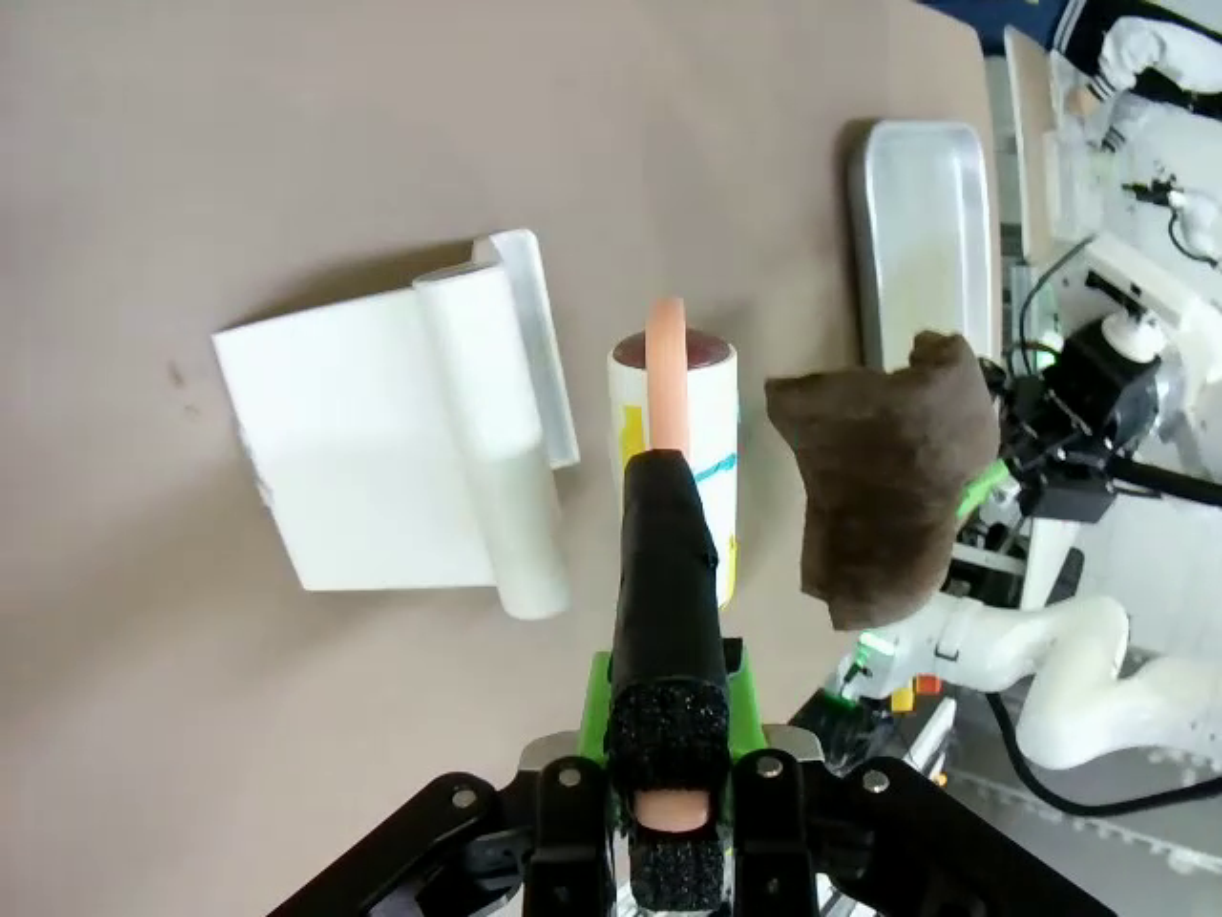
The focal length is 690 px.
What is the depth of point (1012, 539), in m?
2.013
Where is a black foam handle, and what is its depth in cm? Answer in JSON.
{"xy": [669, 625], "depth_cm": 12.1}
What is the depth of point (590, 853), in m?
0.086
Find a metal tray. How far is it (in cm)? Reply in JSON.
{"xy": [919, 180], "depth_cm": 55.3}
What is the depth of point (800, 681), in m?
0.564
